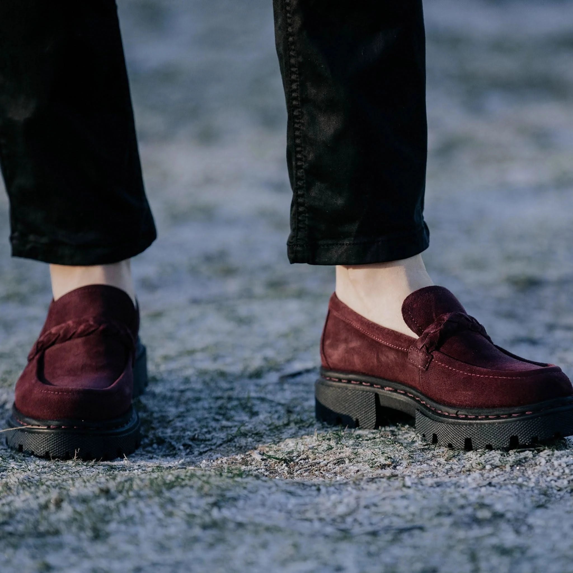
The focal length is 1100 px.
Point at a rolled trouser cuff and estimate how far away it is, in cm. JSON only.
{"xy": [79, 251], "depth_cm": 96.5}
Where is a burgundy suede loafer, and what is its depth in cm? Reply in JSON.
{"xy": [82, 379], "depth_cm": 91.7}
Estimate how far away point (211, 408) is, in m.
1.033
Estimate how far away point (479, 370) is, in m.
0.856
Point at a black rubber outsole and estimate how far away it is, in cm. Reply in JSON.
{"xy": [81, 430], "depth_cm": 88.5}
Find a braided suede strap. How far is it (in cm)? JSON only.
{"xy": [83, 331], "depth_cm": 94.6}
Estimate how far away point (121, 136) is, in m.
0.970
